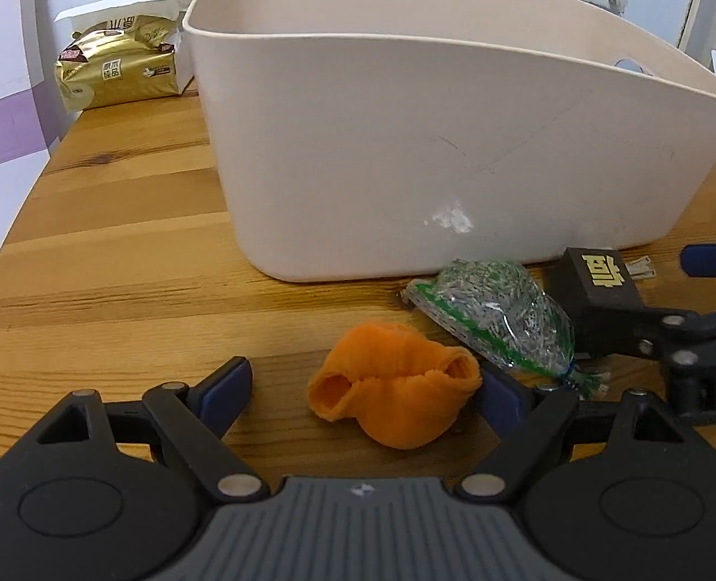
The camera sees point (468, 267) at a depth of 17.1 centimeters.
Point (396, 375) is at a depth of 13.3 centimeters.
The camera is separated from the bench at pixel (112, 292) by 18.5 centimeters.
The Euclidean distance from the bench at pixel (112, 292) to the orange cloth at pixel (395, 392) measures 15.0 centimeters.
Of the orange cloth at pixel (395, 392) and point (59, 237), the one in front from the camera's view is the orange cloth at pixel (395, 392).
